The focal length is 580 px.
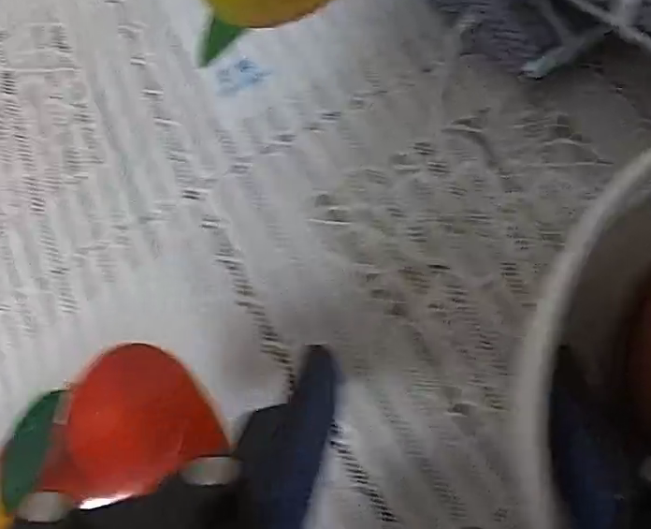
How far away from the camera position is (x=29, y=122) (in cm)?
17.2

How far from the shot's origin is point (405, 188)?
153 mm

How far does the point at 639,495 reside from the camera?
66mm

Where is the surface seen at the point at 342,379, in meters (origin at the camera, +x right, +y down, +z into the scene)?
(0.004, 0.028, 0.141)

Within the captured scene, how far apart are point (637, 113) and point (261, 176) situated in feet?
0.366

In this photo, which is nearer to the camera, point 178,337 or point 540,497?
point 540,497

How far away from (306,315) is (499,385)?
0.170 ft

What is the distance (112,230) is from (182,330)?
0.037 metres

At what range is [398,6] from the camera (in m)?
0.173

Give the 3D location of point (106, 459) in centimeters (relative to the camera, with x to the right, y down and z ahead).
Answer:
(-6.0, 5.2, 14.0)

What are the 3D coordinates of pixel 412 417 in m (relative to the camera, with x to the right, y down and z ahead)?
(0.020, 0.038, 0.138)

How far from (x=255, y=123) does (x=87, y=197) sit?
0.056 meters

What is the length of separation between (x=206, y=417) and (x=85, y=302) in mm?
47

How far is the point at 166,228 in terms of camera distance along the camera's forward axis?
0.157m

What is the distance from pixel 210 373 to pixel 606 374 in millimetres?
94

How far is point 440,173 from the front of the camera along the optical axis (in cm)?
15.3

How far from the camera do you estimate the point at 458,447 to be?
0.135 m

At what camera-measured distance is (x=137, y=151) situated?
6.51 inches

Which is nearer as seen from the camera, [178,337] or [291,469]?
[291,469]

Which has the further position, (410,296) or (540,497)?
(410,296)

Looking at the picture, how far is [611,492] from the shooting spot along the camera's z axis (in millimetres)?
67
